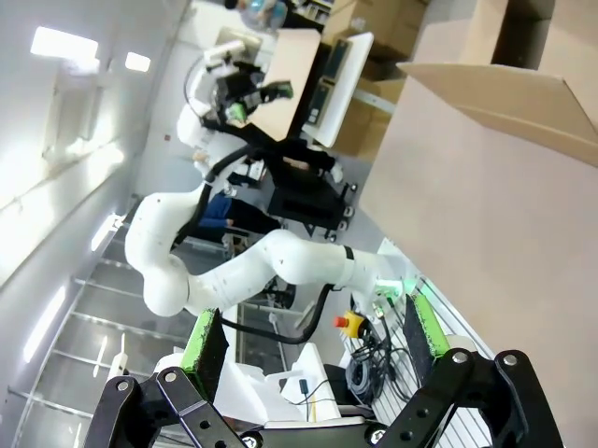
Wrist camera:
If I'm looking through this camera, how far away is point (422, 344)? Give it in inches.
About 4.4 inches
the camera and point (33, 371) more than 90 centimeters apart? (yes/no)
Yes
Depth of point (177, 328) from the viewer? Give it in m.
About 3.461 meters
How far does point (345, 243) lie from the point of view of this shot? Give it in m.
About 2.856 meters
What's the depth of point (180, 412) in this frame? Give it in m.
About 0.080 meters
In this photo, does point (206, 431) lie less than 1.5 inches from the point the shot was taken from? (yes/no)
No
